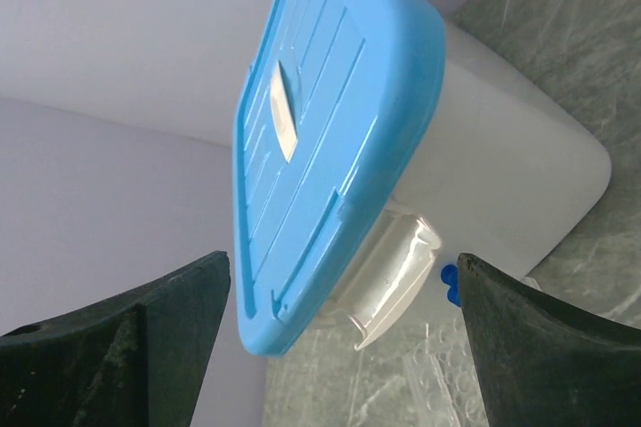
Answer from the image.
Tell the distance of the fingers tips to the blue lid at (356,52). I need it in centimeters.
10.1 centimeters
